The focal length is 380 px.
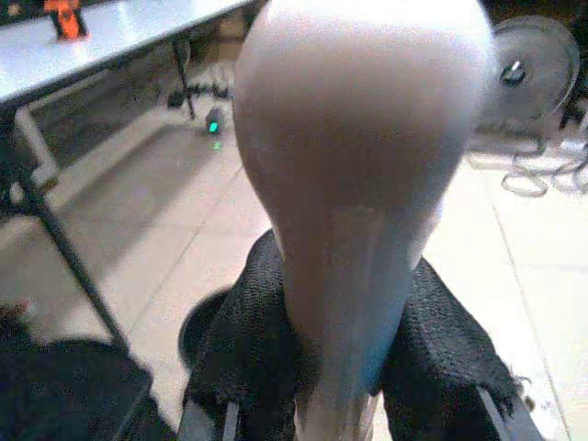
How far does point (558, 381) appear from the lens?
0.812 m

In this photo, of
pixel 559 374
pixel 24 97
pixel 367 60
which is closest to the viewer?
pixel 367 60

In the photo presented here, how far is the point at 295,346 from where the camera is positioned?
0.063m

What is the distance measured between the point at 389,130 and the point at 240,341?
0.039m

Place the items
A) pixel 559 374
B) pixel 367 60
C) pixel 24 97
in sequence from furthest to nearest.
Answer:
pixel 559 374 > pixel 24 97 > pixel 367 60

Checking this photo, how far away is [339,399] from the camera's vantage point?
0.226 feet

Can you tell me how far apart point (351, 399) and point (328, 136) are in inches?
1.89

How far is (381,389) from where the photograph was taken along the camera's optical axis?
73mm

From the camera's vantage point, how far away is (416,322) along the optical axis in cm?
6.3

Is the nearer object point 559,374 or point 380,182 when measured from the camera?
point 380,182

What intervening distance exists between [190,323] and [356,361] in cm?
67.4

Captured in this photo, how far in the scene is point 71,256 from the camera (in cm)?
76.0

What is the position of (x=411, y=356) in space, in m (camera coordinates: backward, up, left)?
(-0.061, -0.022, -0.019)

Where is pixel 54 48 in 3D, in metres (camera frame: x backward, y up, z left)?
(-0.856, 0.396, 0.555)

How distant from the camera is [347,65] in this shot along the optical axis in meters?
0.051

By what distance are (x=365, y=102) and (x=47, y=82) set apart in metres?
0.760

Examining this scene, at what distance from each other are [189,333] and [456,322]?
68.2 cm

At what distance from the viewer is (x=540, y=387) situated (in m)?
0.792

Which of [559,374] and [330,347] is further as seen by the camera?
[559,374]

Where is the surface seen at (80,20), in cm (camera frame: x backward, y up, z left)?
(-94.4, 50.7, 54.7)

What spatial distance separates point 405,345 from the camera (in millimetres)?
63

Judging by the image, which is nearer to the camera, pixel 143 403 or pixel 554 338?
pixel 143 403
